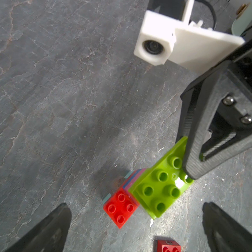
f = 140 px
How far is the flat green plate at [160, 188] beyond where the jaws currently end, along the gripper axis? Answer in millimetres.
about 21 millimetres

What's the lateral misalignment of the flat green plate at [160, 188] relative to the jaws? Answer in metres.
right by 0.020 metres

